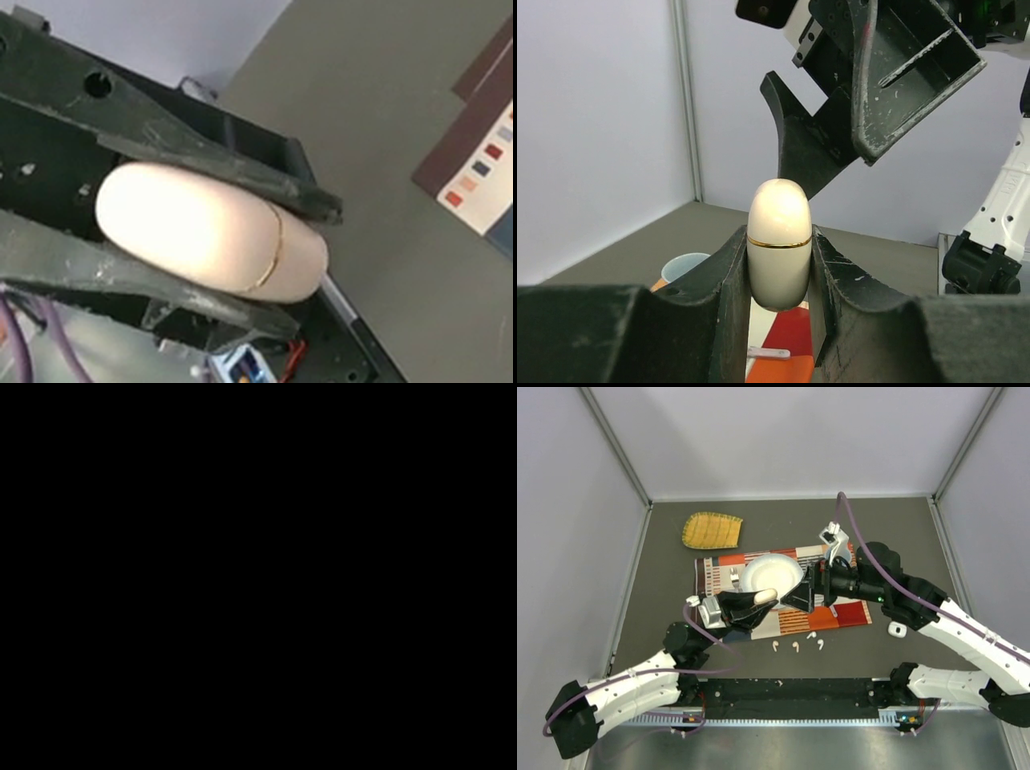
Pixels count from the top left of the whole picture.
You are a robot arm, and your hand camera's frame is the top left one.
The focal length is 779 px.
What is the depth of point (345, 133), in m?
0.624
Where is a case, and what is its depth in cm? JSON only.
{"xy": [212, 231], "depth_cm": 16.7}
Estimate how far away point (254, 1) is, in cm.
74.6
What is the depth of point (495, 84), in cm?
54.4
